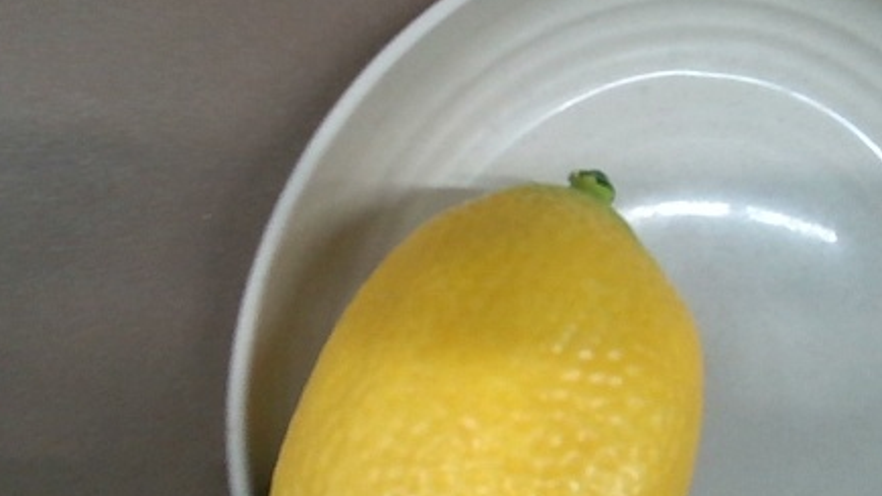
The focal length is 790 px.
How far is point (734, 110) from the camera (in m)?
0.173
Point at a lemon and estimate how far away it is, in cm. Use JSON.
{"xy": [482, 476], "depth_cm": 10.0}
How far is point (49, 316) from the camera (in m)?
0.155
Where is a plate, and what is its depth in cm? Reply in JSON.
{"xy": [866, 177], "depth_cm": 17.8}
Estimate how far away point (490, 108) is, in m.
0.159
